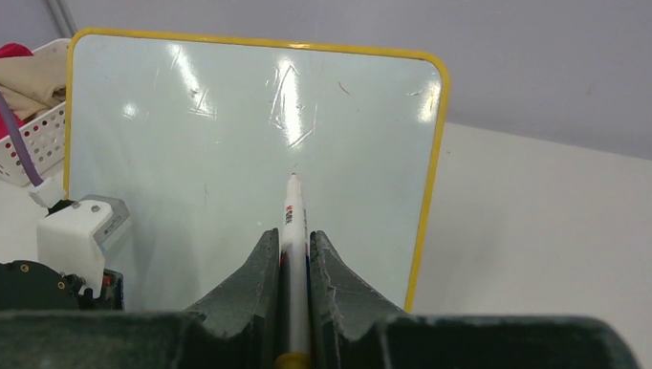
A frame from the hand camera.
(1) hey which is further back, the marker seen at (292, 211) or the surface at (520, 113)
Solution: the surface at (520, 113)
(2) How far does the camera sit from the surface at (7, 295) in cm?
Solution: 19.3 cm
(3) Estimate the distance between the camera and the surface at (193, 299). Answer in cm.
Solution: 37.5 cm
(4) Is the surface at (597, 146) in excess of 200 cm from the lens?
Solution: nope
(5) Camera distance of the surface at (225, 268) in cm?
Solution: 36.5 cm
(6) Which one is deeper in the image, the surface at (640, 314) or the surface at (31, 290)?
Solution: the surface at (640, 314)
